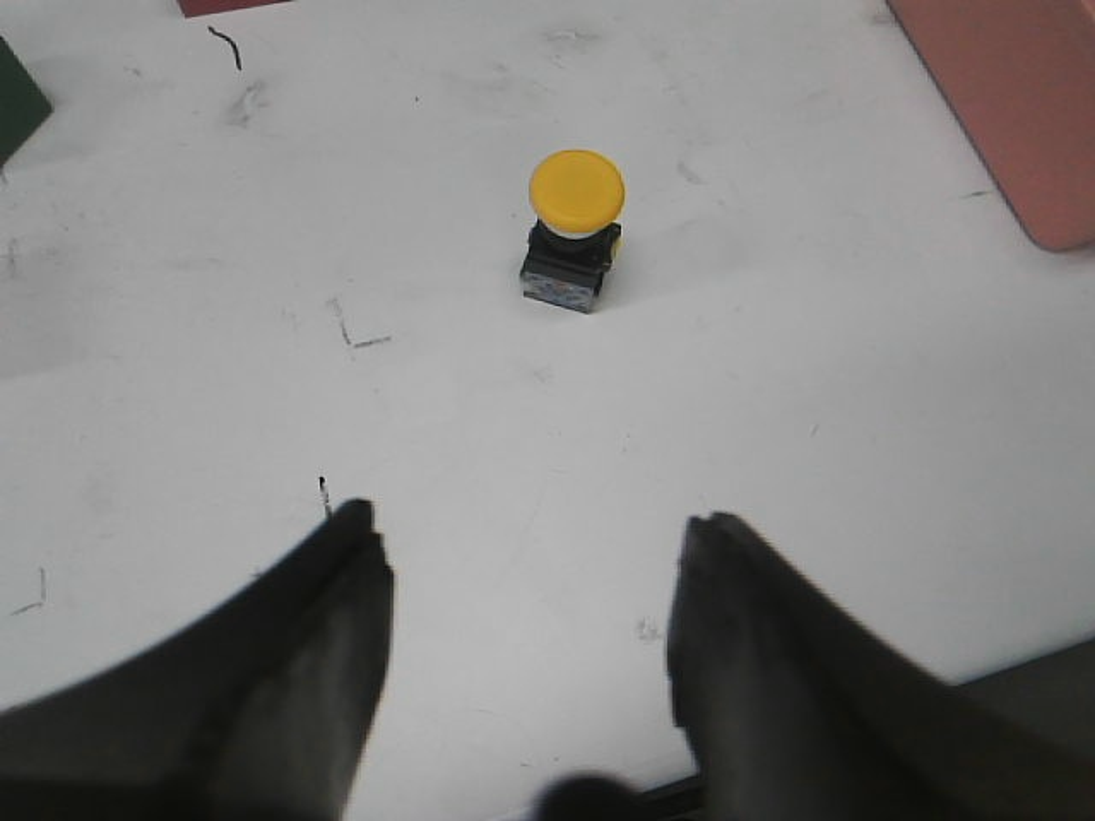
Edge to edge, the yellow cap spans 3.6 cm.
